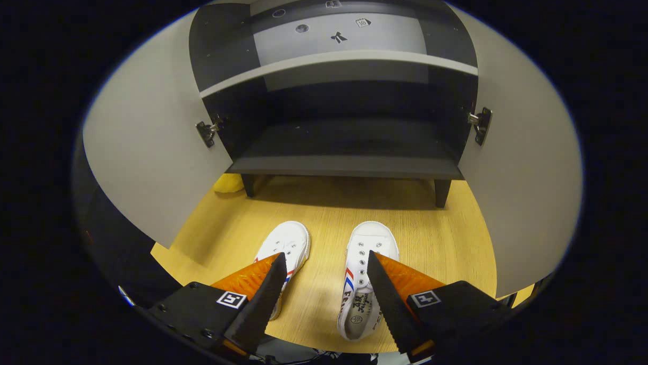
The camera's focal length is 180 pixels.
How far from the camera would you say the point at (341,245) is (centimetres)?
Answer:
28.6cm from the camera.
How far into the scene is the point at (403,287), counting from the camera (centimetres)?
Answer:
8.1cm.
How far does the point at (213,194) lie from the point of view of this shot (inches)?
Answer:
Roughly 17.2in.
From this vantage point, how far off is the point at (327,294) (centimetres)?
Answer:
Somewhere near 21.5cm.
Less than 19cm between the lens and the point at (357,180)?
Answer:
no
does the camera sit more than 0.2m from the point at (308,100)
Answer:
yes
